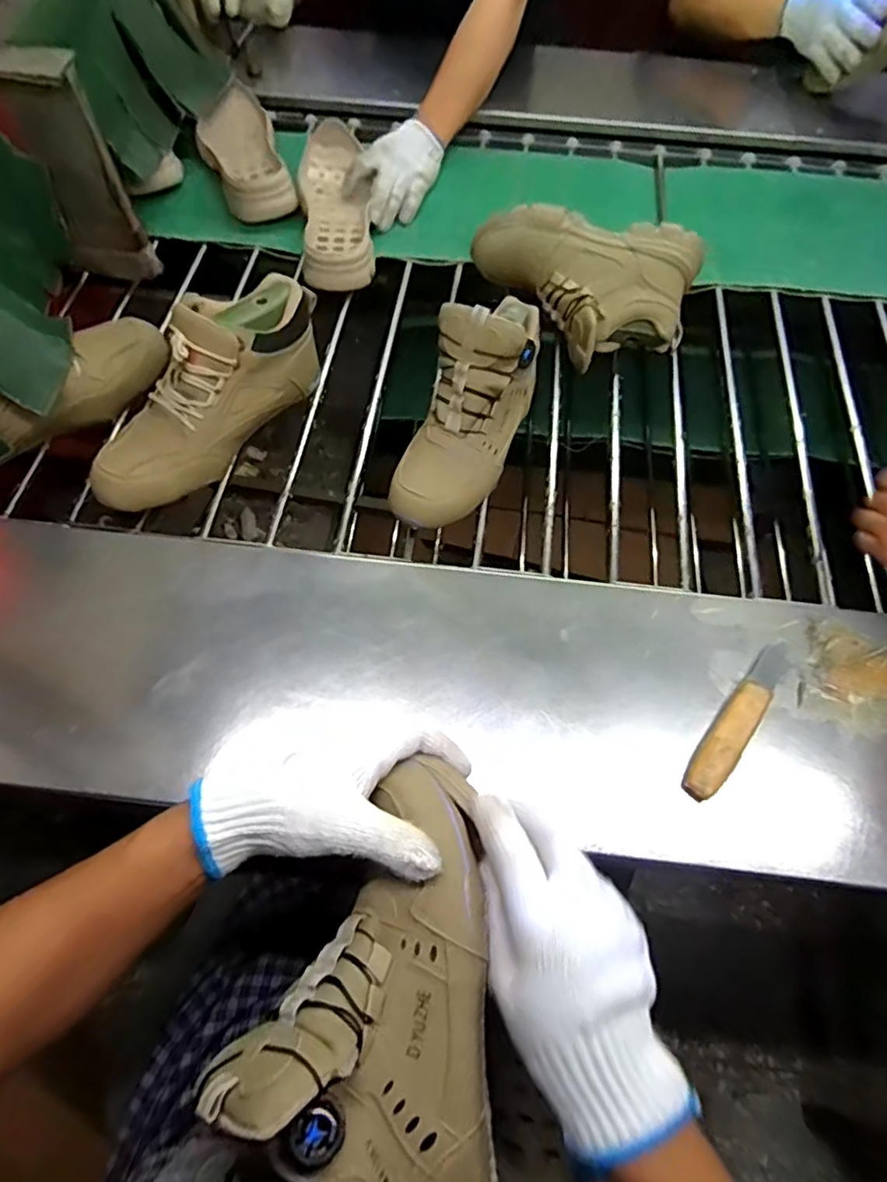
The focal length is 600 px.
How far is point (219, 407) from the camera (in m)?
0.562
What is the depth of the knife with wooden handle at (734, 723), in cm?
50.0
